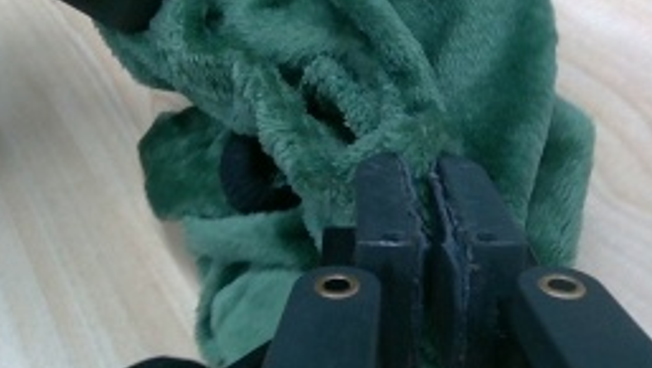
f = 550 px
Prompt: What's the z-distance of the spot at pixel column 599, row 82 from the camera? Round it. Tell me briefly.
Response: Roughly 8 in.

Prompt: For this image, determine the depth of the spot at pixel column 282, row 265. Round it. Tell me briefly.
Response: Roughly 5 in from the viewpoint.

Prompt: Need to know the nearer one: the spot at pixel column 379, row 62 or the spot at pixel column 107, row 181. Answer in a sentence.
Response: It looks like the spot at pixel column 379, row 62 is nearer.

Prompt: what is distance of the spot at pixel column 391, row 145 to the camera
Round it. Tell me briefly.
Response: 4 in, roughly.

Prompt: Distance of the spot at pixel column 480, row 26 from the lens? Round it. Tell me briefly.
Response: Roughly 5 in.

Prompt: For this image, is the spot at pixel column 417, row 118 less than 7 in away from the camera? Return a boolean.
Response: true

